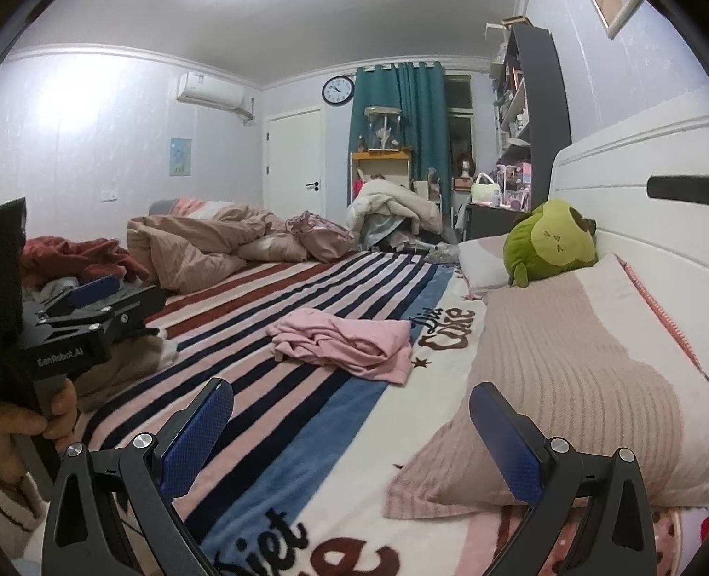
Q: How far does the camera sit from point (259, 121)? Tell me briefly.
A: From where the picture was taken, point (259, 121) is about 3323 mm away.
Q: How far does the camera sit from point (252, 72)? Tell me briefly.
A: From where the picture was taken, point (252, 72) is about 2716 mm away.
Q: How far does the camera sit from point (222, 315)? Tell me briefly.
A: From where the picture was taken, point (222, 315) is about 685 mm away.
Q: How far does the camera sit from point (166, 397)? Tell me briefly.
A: From where the picture was taken, point (166, 397) is about 355 mm away.
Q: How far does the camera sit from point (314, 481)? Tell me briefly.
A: From where the picture was taken, point (314, 481) is about 248 mm away.
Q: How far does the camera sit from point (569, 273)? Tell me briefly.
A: From where the picture was taken, point (569, 273) is about 569 mm away.
